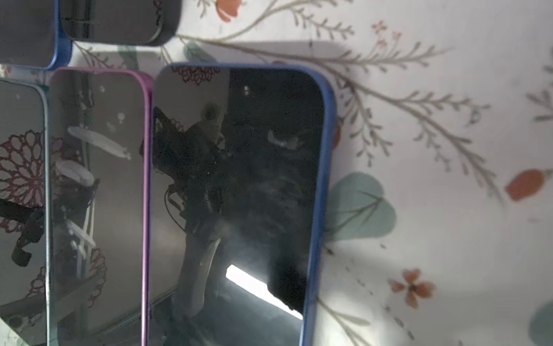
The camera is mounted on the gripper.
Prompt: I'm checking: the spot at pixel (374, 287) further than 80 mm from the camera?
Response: yes

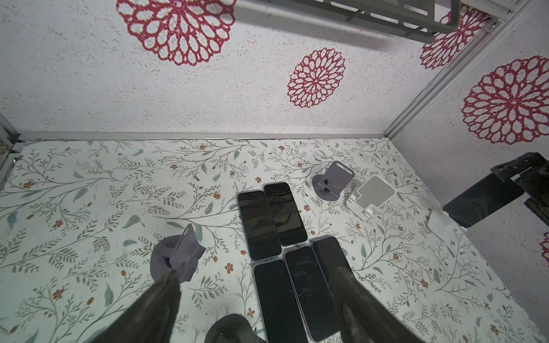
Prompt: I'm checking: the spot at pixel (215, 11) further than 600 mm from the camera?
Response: no

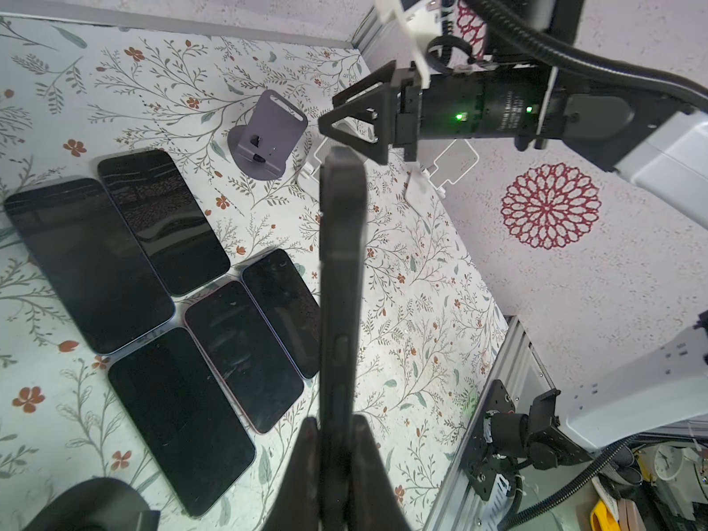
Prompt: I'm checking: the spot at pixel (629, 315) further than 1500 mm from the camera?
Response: no

